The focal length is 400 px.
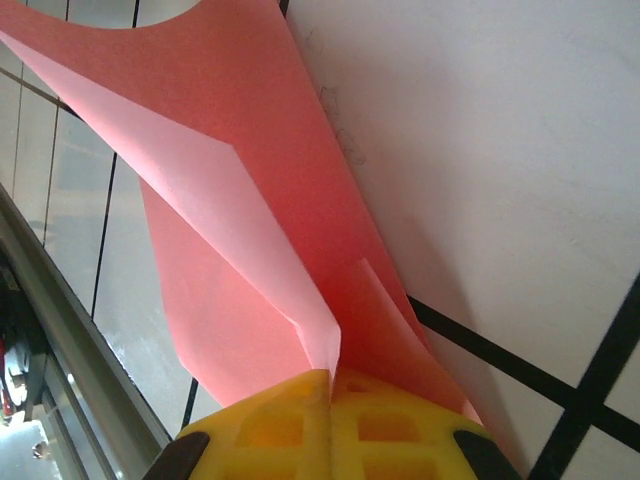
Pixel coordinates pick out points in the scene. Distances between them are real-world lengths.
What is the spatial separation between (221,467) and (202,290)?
0.085 m

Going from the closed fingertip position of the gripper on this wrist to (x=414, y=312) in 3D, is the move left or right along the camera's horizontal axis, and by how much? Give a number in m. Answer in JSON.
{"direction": "right", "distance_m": 0.018}

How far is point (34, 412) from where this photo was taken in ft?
0.935

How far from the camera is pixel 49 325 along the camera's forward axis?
0.874 feet

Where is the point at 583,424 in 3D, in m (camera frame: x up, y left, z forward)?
(-0.029, -0.043, 0.064)

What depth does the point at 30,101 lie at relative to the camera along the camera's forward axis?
0.962ft

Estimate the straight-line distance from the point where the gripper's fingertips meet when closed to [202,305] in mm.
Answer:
61

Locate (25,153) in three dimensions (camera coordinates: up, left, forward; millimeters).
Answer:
(71, 230, 305)

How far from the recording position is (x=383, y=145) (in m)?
0.088

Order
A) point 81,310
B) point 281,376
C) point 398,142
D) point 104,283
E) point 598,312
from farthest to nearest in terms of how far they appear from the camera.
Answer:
point 81,310, point 104,283, point 281,376, point 398,142, point 598,312

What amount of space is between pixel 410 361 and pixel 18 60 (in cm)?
39.0

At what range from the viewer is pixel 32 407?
285mm

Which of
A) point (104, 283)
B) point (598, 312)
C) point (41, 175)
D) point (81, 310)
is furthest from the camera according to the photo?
point (41, 175)

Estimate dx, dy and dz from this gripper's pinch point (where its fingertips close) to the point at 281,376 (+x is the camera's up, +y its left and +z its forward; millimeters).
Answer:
(-4, 13, 21)

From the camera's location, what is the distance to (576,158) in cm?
6.4

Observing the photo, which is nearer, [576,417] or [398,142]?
[576,417]

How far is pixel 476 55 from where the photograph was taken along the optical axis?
0.074 meters

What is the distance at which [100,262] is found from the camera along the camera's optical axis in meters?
0.205

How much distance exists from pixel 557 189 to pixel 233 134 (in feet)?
0.246

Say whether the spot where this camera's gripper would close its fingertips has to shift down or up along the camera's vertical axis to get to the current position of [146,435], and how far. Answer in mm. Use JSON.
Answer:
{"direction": "down", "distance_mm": 50}

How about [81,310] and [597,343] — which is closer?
[597,343]

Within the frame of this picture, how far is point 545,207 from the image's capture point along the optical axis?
0.067 meters

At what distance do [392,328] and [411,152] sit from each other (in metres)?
0.037

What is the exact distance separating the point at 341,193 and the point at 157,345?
0.372 feet

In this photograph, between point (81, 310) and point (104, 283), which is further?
point (81, 310)

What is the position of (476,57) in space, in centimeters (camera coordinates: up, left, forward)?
(3.5, -3.0, 7.4)

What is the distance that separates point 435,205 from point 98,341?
20.0 cm
